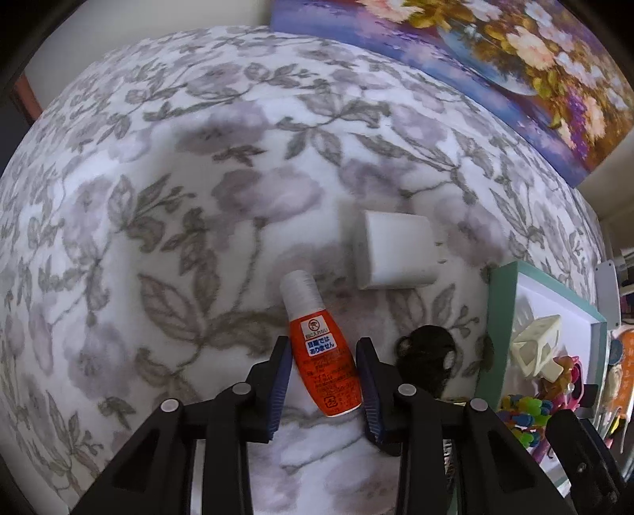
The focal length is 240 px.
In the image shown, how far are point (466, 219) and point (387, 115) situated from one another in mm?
109

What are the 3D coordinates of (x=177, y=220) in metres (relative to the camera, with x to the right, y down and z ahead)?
(-0.092, -0.037, 0.133)

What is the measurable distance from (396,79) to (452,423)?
316 mm

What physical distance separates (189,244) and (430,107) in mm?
267

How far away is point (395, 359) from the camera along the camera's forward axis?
0.134 meters

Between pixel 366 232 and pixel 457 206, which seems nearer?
pixel 366 232

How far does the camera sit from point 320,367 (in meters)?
0.108

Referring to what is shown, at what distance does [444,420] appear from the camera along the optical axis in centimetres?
6.2

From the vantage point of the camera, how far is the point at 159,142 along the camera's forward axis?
13.9 cm

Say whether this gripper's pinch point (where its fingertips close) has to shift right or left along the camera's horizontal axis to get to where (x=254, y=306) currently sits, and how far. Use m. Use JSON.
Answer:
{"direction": "left", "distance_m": 0.036}

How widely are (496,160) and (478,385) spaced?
0.222 metres

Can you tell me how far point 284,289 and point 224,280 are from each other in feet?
0.119

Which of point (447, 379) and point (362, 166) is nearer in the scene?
point (447, 379)

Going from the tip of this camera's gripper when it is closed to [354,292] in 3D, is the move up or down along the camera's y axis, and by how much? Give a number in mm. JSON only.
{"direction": "up", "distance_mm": 26}

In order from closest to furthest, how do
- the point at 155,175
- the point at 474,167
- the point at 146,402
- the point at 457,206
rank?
the point at 146,402
the point at 155,175
the point at 457,206
the point at 474,167

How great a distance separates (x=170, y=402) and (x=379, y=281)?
4.19 inches

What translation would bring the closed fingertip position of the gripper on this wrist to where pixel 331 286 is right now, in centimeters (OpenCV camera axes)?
(0.6, -3.0, 0.8)

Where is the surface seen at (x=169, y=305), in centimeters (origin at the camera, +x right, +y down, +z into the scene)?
(-8.8, 1.5, 12.2)

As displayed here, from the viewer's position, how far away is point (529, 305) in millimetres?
157

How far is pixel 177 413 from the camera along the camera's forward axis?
0.060m

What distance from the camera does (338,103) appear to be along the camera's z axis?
0.160 metres

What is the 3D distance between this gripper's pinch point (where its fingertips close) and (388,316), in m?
0.043

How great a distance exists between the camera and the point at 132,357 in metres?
0.110

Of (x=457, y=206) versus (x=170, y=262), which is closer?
(x=170, y=262)

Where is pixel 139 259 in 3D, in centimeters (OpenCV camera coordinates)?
(-11.6, -1.2, 12.4)

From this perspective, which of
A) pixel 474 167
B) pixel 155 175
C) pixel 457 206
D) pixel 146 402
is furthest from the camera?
pixel 474 167

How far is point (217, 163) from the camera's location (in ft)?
0.480
